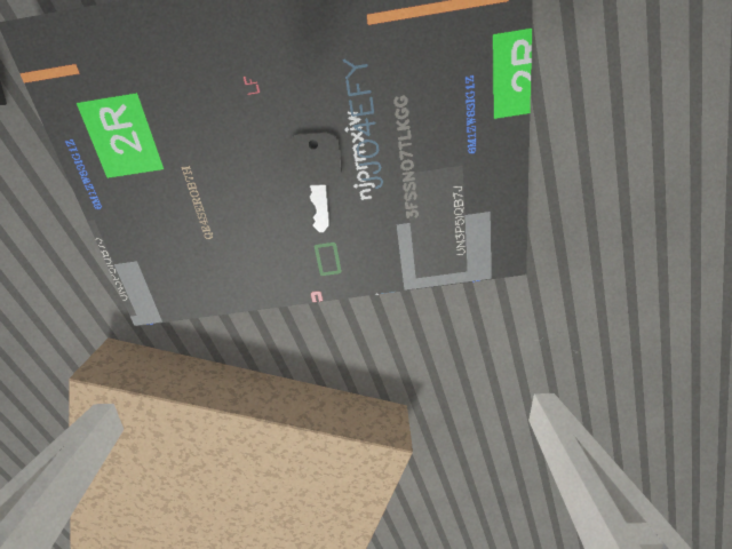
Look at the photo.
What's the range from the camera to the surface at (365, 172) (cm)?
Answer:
About 18.7 centimetres
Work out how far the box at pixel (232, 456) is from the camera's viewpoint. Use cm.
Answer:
About 23.7 centimetres
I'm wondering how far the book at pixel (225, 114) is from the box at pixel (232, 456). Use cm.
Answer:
About 18.2 centimetres
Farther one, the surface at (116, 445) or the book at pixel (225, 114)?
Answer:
The surface at (116, 445)
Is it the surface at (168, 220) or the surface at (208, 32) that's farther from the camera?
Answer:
The surface at (168, 220)
